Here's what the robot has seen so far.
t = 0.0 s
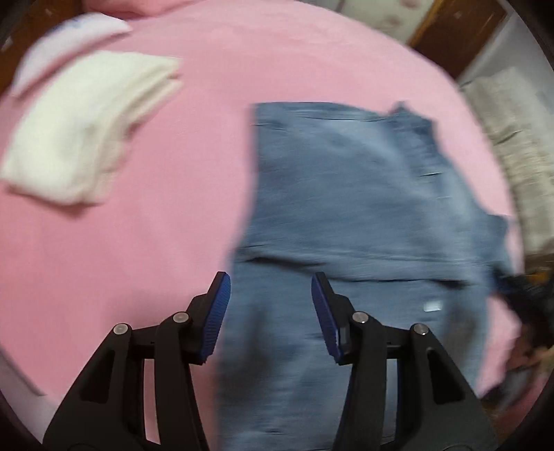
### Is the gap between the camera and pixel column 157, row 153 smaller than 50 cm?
yes

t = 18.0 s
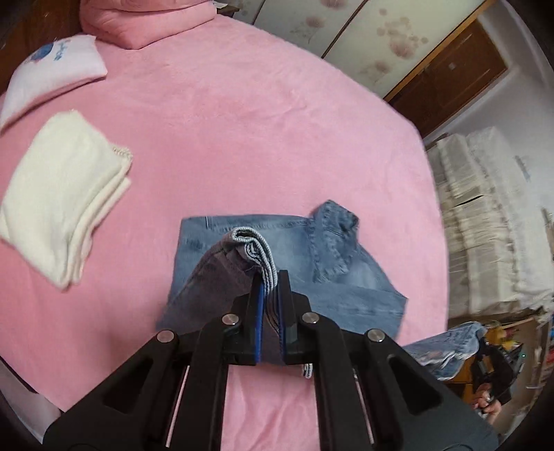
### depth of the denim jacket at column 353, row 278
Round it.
approximately 47 cm

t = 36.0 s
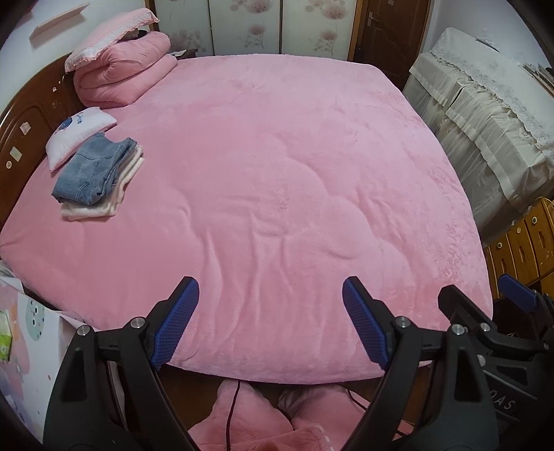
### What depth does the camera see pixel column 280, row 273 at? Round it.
approximately 45 cm

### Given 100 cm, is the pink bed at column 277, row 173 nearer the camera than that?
yes

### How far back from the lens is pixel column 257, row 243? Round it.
approximately 49 cm

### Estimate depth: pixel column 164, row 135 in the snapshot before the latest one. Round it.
approximately 44 cm

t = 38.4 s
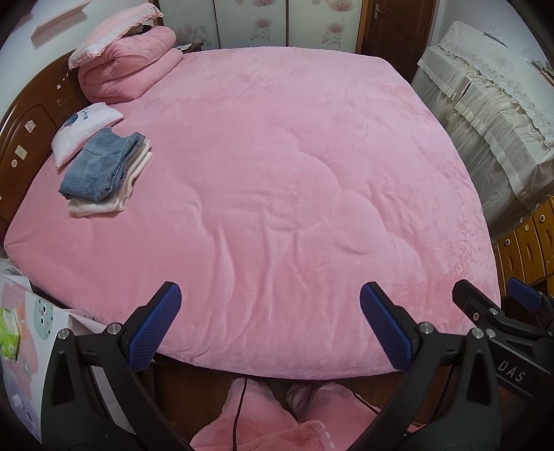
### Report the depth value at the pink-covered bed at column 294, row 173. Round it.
approximately 58 cm

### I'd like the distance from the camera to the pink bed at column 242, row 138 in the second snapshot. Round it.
approximately 53 cm

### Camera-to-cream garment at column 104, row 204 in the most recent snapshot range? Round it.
approximately 52 cm

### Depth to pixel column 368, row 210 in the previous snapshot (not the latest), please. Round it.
approximately 55 cm

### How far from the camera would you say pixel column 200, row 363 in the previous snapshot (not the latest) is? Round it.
approximately 35 cm

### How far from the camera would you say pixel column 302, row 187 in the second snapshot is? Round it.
approximately 54 cm

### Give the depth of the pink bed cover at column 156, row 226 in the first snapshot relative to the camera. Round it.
approximately 21 cm

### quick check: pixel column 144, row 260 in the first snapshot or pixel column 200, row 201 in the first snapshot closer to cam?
pixel column 144, row 260 in the first snapshot

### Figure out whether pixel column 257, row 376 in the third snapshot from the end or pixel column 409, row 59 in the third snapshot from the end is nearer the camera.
pixel column 257, row 376 in the third snapshot from the end

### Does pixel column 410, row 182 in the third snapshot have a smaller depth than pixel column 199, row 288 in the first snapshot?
no

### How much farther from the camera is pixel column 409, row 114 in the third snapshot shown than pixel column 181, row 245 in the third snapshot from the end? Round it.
53 cm

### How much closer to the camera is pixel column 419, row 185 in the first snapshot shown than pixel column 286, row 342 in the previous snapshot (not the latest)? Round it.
16 cm

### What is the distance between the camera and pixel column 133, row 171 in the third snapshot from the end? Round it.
approximately 37 cm

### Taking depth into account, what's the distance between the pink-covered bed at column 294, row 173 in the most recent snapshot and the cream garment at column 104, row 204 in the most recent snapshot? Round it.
approximately 61 cm

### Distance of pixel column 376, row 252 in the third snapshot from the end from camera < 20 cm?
no

